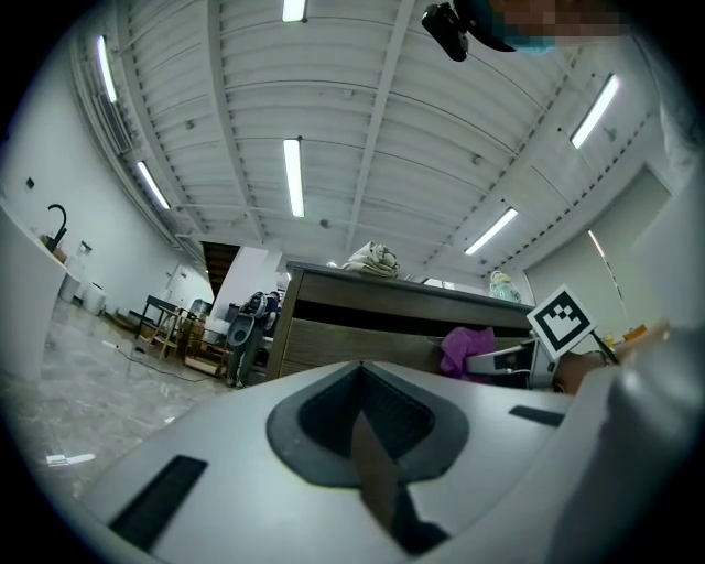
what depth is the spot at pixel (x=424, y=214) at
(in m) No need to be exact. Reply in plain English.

In this image, the depth of the spot at pixel (x=424, y=214) is roughly 2.57 m.

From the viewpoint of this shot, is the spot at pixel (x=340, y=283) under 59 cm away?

Yes

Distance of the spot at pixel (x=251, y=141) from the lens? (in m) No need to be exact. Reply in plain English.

The camera is separated from the spot at pixel (x=251, y=141) by 1.65 m.

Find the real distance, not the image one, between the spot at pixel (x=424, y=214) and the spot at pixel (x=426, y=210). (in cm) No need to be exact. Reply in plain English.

distance from the spot at pixel (x=424, y=214) to the spot at pixel (x=426, y=210) is roughly 8 cm

